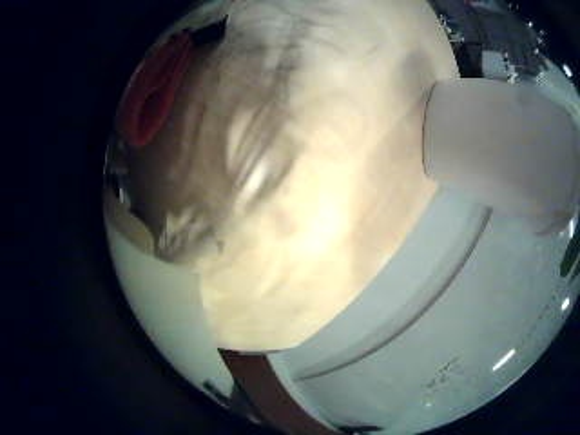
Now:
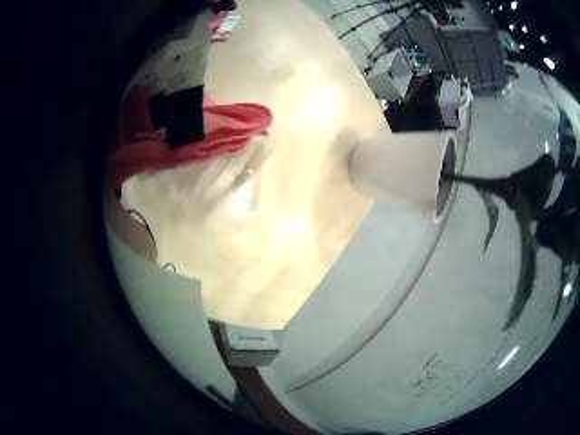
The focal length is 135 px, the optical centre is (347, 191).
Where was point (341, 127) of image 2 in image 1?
[413, 44]
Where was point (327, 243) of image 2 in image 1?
[369, 261]
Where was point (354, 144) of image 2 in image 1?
[431, 81]
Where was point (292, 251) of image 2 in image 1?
[311, 286]
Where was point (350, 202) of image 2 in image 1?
[415, 190]
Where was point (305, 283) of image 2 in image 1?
[330, 310]
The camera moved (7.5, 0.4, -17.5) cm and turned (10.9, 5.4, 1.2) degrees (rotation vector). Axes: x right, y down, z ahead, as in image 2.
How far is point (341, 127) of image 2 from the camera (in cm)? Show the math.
Match in image 1: (413, 44)
Lens distortion: too large to triangulate
Depth by eye: about 30.0 cm
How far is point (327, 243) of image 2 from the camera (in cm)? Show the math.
Match in image 1: (369, 261)
Lens distortion: small
Corrected for the turn = (369, 261) rotated by (-10.9, -5.4, -1.2) degrees = (360, 296)
Parallax in y = 296 - 243 = 53 px
Pixels from centre = 296 - 191 = 105 px
Depth = (focal length * move down - pixels from centre * move ahead) / parallax = (135 * 0.4 - 105 * (-17.5)) / 53 = (54 - (-1837.5)) / 53 = 1891.5 / 53 = 35.7 cm
